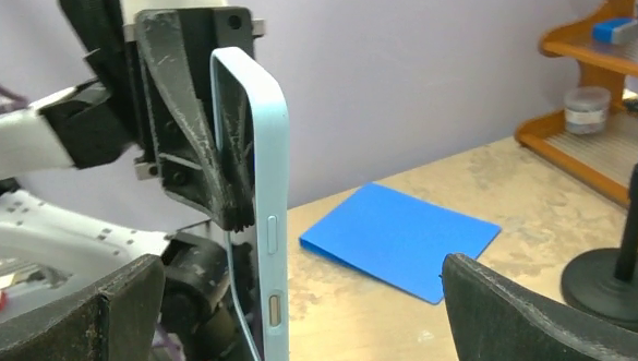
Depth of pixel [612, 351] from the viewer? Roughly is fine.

about 7 cm

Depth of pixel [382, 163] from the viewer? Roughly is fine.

about 80 cm

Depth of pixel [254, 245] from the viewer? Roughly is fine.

about 19 cm

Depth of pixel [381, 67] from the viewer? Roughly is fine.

about 73 cm

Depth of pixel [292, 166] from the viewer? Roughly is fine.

about 78 cm

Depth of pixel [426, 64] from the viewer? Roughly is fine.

about 74 cm

